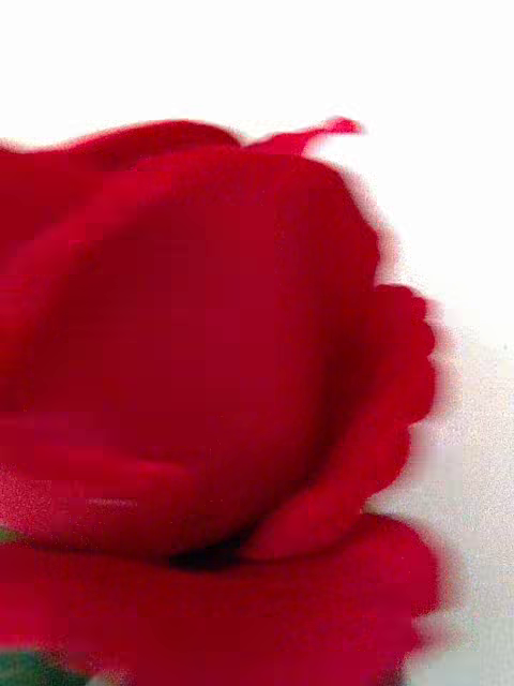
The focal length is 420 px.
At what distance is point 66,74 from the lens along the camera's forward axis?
0.327ft

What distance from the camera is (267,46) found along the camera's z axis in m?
0.100

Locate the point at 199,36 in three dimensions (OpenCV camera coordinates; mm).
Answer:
(-12, -73, 99)

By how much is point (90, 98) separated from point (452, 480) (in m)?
0.128

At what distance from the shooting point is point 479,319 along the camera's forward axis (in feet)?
0.334

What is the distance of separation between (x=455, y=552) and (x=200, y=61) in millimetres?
135

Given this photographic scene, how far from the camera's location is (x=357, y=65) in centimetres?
10.0

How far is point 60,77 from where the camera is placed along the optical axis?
0.100 meters

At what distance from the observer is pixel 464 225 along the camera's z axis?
10.1 cm

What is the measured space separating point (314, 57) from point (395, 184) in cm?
3.6

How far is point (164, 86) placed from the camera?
0.100m

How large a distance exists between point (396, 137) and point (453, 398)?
0.065 meters

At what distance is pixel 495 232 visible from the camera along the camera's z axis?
0.101 m

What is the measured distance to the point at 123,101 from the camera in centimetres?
10.0

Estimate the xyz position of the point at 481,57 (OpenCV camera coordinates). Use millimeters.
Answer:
(55, -69, 100)

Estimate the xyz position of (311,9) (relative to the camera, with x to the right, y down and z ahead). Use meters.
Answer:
(0.014, -0.080, 0.100)

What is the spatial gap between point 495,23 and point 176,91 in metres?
0.078

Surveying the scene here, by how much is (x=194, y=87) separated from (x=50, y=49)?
0.035 metres
